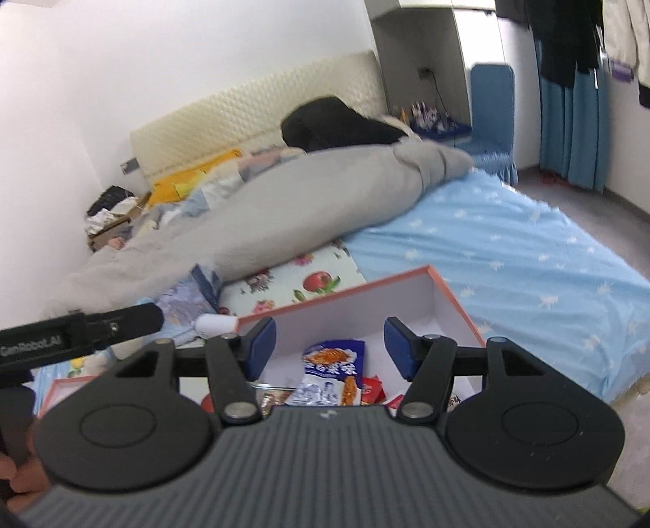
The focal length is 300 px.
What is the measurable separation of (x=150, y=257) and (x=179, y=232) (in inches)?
6.01

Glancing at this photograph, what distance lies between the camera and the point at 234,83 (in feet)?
5.744

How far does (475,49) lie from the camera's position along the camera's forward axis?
140.8 centimetres

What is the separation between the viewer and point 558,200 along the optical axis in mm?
1617

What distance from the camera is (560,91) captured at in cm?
144.1

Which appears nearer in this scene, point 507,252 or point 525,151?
point 507,252

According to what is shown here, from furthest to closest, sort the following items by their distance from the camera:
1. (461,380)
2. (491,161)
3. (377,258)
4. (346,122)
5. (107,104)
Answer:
(107,104) → (491,161) → (346,122) → (377,258) → (461,380)

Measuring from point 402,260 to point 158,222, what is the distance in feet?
3.730

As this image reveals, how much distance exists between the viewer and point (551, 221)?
643 mm

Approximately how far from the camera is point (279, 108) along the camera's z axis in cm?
183.0

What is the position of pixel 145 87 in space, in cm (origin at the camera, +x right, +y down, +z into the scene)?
(-132.2, -117.0, 161.8)

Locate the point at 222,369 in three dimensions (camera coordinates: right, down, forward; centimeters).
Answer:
(-2.9, 3.2, 7.3)

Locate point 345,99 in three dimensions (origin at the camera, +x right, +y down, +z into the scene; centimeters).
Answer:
(10.0, -103.7, 187.5)

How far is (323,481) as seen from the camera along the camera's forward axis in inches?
1.50

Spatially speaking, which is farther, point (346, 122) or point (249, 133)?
point (249, 133)

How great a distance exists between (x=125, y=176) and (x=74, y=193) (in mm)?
465

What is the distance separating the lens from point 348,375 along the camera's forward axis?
0.430 meters

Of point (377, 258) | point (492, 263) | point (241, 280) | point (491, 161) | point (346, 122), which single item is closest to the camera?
point (492, 263)

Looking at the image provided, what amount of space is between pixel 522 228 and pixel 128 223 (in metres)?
2.069

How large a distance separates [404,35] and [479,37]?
0.550 meters

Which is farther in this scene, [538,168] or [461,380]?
[538,168]

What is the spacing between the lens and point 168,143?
177.7 centimetres

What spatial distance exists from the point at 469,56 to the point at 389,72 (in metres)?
0.596
